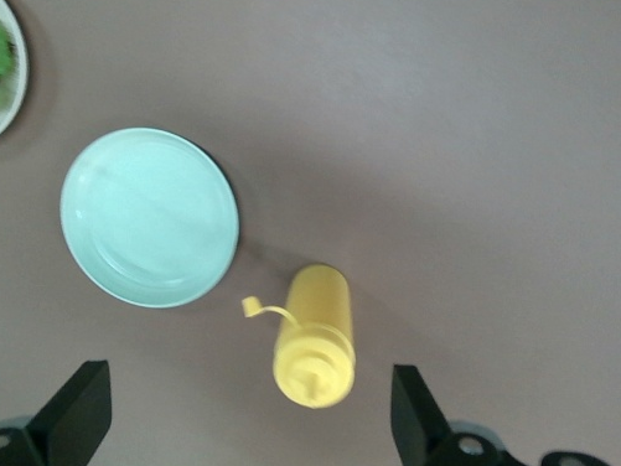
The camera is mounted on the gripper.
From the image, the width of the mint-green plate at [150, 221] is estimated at 7.8 in.
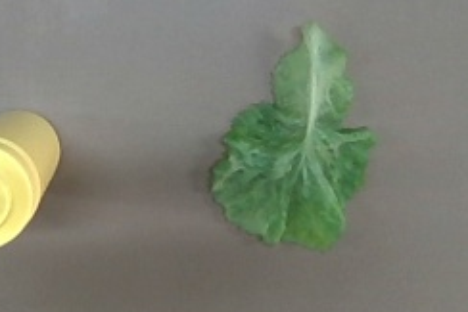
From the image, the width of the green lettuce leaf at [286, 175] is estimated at 4.2 in.
